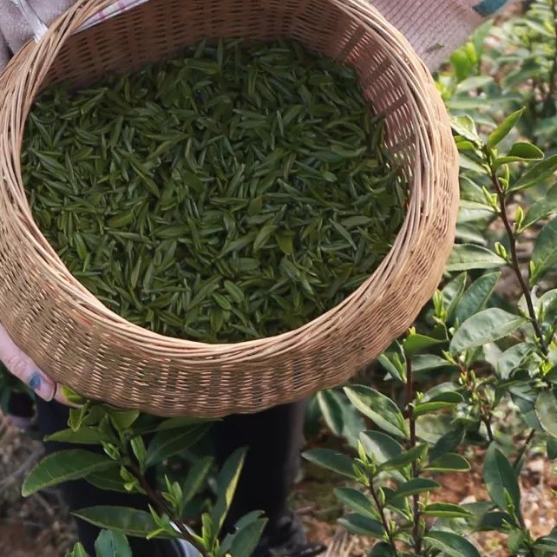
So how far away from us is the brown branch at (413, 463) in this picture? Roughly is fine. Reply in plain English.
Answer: The z-distance from the camera to the brown branch at (413, 463) is 1.29 m.
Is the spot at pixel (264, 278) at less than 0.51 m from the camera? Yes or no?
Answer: no
